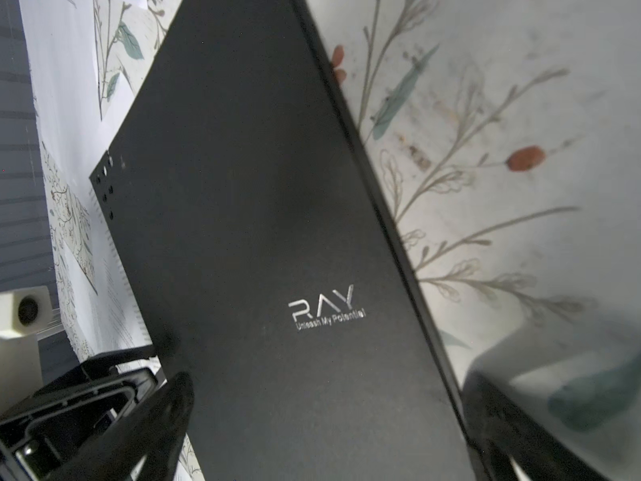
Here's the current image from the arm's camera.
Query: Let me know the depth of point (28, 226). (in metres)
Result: Depth: 0.555 m.
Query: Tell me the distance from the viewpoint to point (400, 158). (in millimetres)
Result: Looks like 89 mm.
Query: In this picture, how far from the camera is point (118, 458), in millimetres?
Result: Somewhere near 64 mm.
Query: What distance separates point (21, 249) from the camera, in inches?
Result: Looks like 22.9 in.
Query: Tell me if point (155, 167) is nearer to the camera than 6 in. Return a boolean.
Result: False
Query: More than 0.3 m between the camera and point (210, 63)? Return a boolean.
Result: False
